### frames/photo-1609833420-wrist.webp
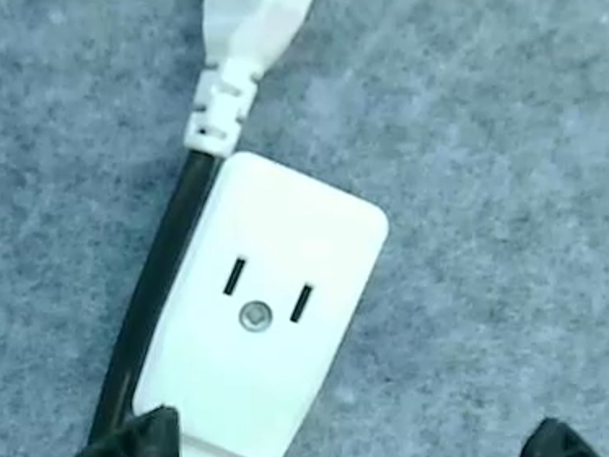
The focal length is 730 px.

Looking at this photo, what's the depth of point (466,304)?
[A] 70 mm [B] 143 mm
B
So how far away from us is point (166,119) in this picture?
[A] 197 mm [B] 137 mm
B
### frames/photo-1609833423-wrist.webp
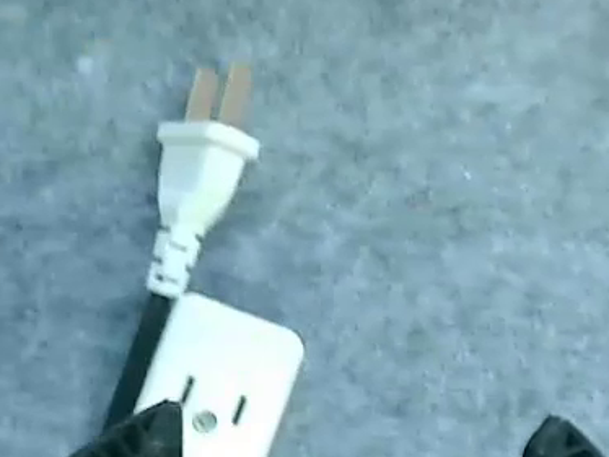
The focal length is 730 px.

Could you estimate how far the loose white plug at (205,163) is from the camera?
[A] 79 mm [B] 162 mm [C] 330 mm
B
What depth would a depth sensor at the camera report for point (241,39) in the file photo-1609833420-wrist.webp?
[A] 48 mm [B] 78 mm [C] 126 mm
C
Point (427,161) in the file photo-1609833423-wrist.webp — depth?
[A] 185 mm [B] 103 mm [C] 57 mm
A
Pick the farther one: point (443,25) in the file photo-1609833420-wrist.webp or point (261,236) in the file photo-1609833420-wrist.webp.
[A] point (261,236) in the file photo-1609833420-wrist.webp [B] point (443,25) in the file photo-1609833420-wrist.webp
B
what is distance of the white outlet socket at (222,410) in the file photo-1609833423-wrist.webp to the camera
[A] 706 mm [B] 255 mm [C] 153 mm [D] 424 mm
C
